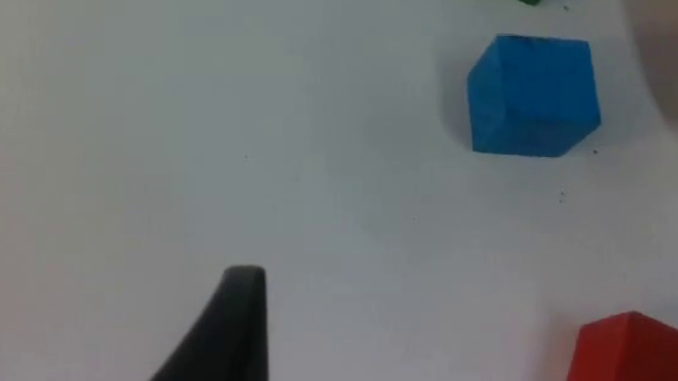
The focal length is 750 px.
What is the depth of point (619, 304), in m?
0.399
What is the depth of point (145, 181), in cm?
40.1
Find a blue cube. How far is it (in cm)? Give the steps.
Location: (532, 97)
Edges: (468, 95), (597, 95)
Size in the image = 597 - 468 = 129 px
Actual size: about 6.9 cm
Depth = focal length * actual size / size in the image = 750 * 6.9 / 129 = 40.1 cm
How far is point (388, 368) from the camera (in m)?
0.373
